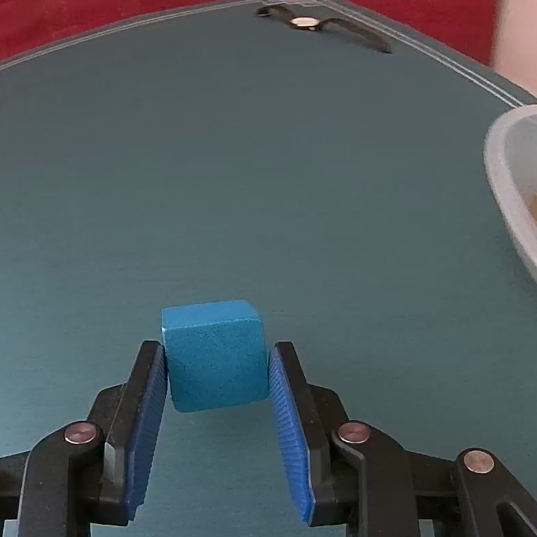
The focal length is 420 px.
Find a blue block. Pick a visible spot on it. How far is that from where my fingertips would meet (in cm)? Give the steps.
Where the fingertips would meet: at (220, 353), depth: about 13.1 cm
Blue block: at (217, 360), depth: about 12.3 cm
Ahead = object depth - fingertip depth = 12.3 - 13.1 = -0.8 cm
Right of the fingertips: about -0.1 cm
Down from the fingertips: about 0.0 cm
Straight-line distance = sqrt(ahead^2 + right^2 + down^2) = sqrt((-0.8)^2 + (-0.1)^2 + 0.0^2) = 0.8 cm
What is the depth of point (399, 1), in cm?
60.8
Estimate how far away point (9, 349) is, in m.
0.174
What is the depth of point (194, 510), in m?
0.123
